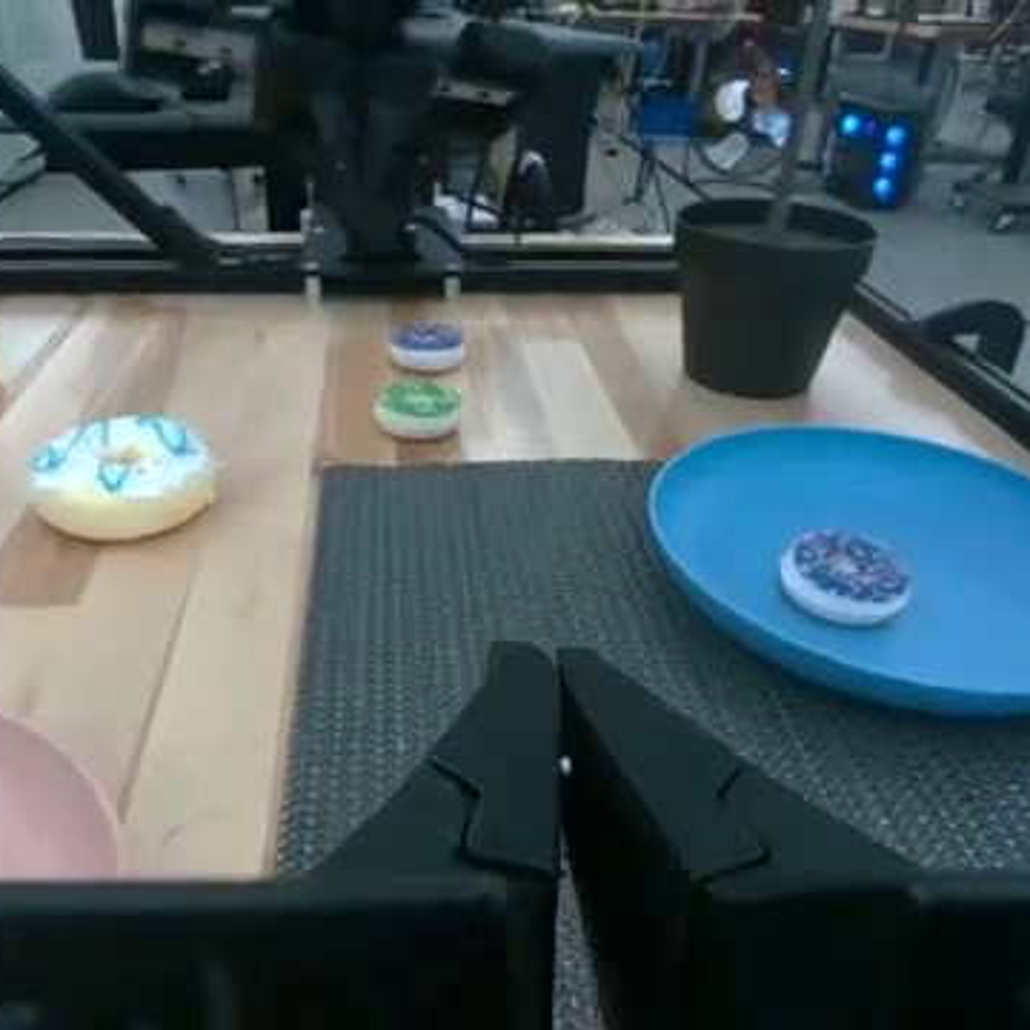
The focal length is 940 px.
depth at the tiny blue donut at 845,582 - 14.8 inches
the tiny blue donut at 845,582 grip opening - 2.0 inches
